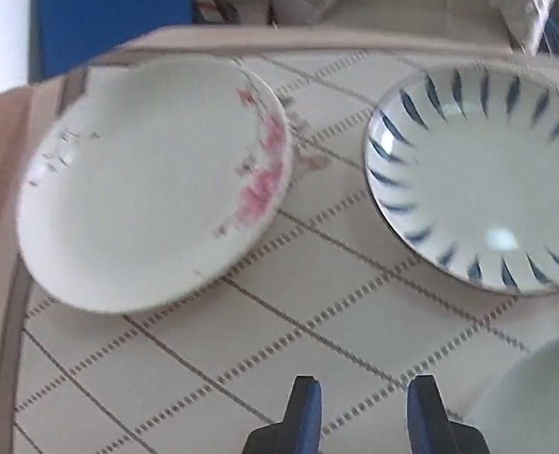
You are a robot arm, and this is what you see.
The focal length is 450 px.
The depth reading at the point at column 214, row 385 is 263 millimetres.
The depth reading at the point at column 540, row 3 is 694 millimetres.
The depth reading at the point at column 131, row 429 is 257 millimetres.
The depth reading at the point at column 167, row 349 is 278 millimetres.
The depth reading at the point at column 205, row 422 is 253 millimetres.
